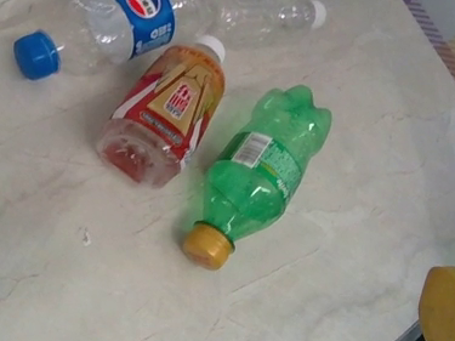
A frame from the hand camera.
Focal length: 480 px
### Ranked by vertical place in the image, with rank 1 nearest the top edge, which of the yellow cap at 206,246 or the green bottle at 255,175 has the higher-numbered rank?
the yellow cap

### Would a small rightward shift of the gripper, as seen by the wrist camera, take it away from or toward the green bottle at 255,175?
toward

